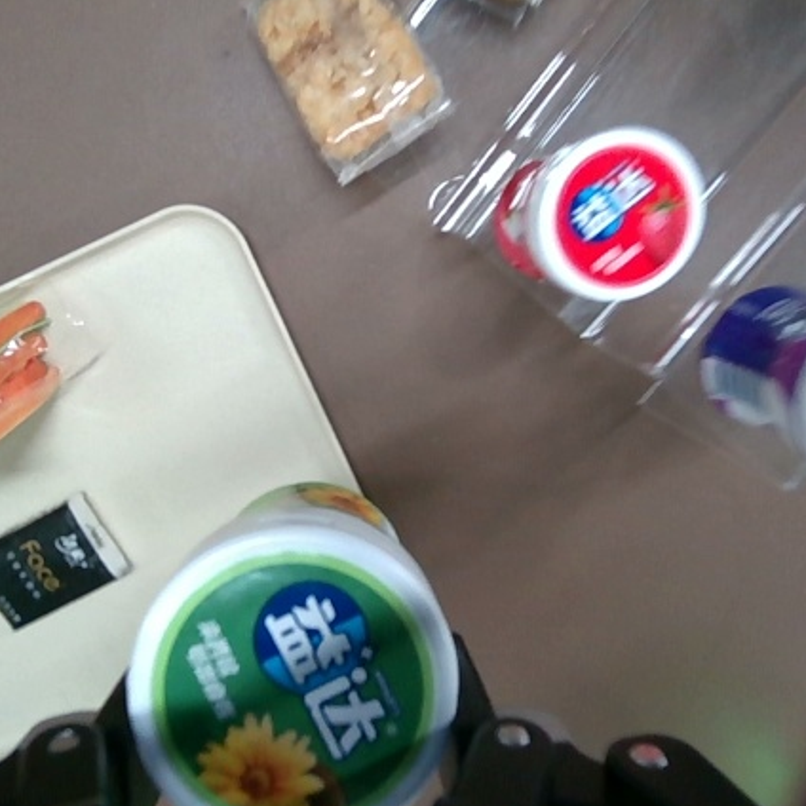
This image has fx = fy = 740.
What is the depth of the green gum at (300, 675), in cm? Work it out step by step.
True span ≈ 5.5 cm
Edges: (164, 588), (440, 765)
Apparent span = sqrt((440 - 164)^2 + (765 - 588)^2) = 328 px
Distance from the camera = focal length * true span / apparent span = 740 * 5.5 / 328 = 12.4 cm
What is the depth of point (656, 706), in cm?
47.3
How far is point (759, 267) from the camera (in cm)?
40.9
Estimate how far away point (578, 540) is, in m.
0.446
